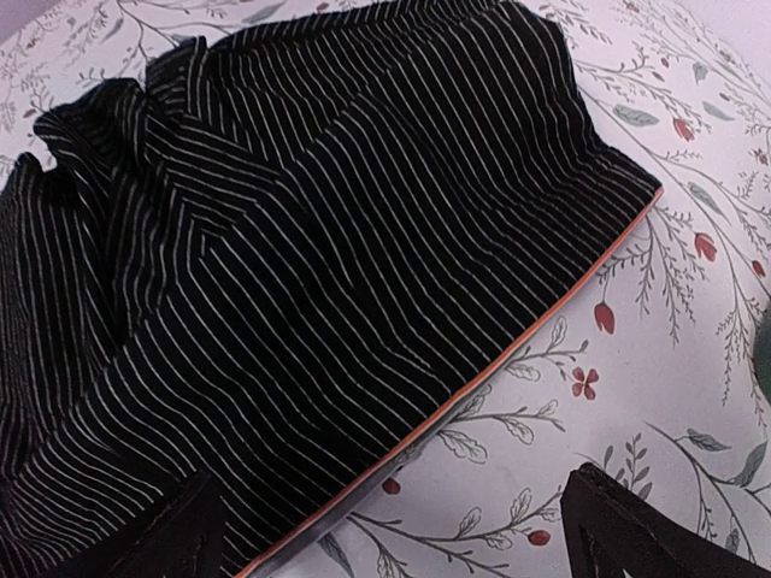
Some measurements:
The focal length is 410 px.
- the striped fabric at (x=280, y=246) L/R: left
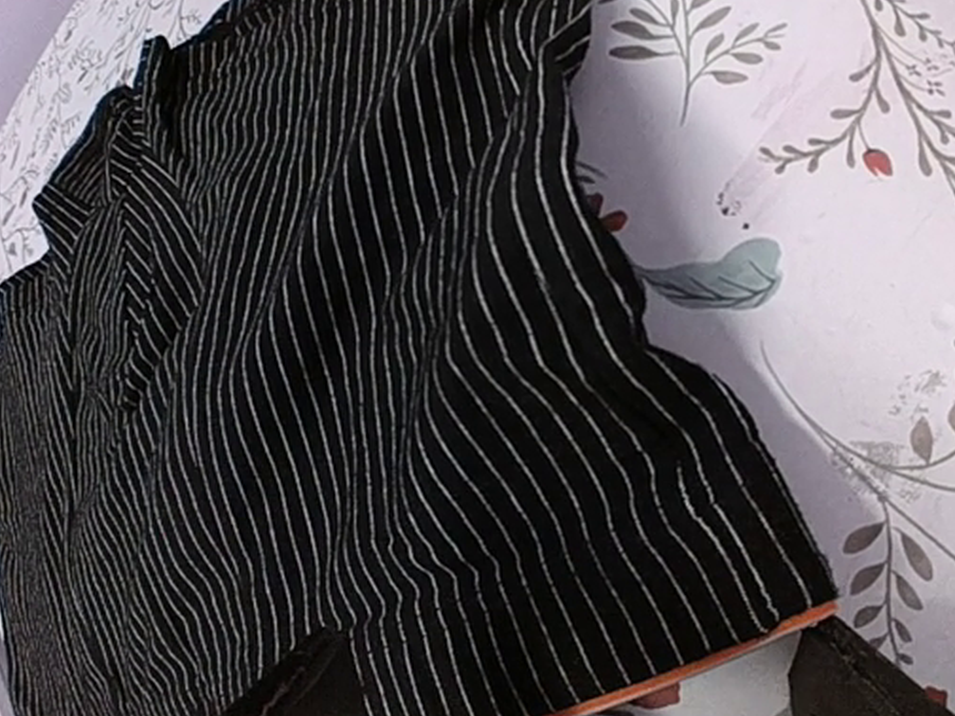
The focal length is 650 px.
- the striped fabric at (x=323, y=372) L/R: left
